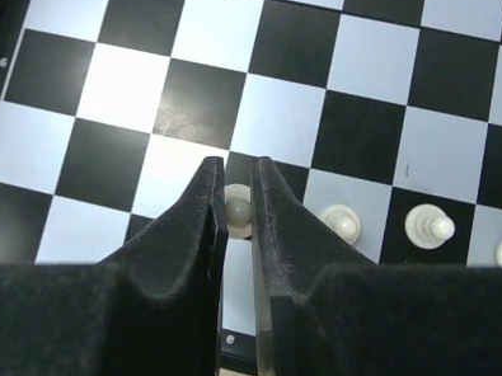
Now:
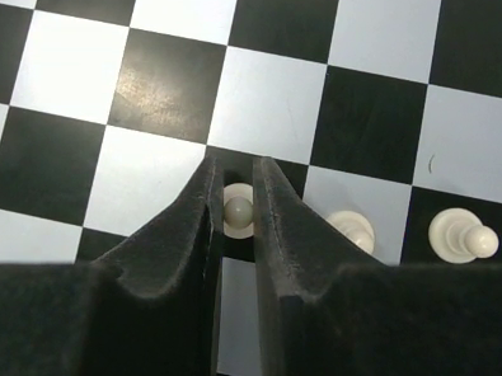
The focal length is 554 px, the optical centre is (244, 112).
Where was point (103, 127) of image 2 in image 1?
[148, 135]
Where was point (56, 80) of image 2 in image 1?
[112, 98]
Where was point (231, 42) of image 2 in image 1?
[250, 70]
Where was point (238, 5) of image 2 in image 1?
[256, 41]
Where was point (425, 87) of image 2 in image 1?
[404, 108]
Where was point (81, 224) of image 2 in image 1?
[130, 210]
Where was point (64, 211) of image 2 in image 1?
[116, 200]
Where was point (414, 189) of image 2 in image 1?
[394, 189]
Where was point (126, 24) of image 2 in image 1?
[168, 55]
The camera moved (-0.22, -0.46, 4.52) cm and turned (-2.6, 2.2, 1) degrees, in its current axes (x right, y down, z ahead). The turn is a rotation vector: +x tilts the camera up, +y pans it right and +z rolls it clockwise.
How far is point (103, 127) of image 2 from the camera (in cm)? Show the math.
Match in image 1: (148, 135)
Lens distortion: small
Corrected for the turn = (148, 135) rotated by (2.6, -2.2, -1) degrees = (126, 112)
Disparity in x = 126 - 103 = 23 px
Pixels from centre = 126 - 244 = -118 px
Depth = (focal length * move right - pixels from centre * move ahead) / disparity = (554 * (-0.22) - (-118) * 4.52) / 23 = (-121.88 - (-533.36)) / 23 = 411.48 / 23 = 17.9 cm
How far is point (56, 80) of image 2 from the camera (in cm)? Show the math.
Match in image 1: (112, 98)
Lens distortion: small
Corrected for the turn = (112, 98) rotated by (2.6, -2.2, -1) degrees = (89, 75)
Disparity in x = 89 - 56 = 33 px
Pixels from centre = 89 - 244 = -155 px
Depth = (focal length * move right - pixels from centre * move ahead) / disparity = (554 * (-0.22) - (-155) * 4.52) / 33 = (-121.88 - (-700.6)) / 33 = 578.72 / 33 = 17.5 cm
